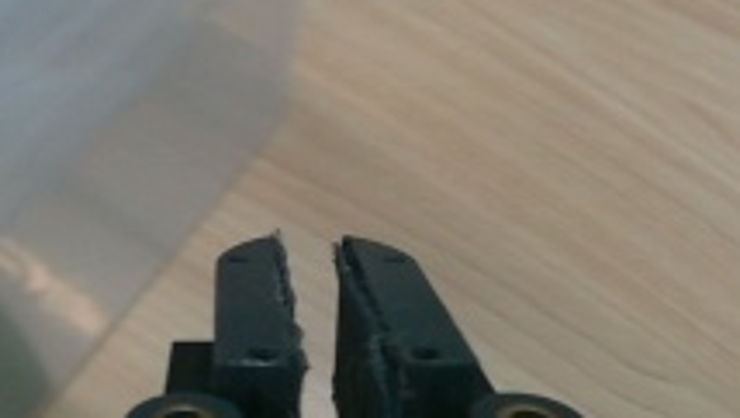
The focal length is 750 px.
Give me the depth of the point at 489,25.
279 mm

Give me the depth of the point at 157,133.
164 mm

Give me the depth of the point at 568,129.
261 mm

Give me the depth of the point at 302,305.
213 mm

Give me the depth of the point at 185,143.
183 mm

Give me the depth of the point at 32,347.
164 mm

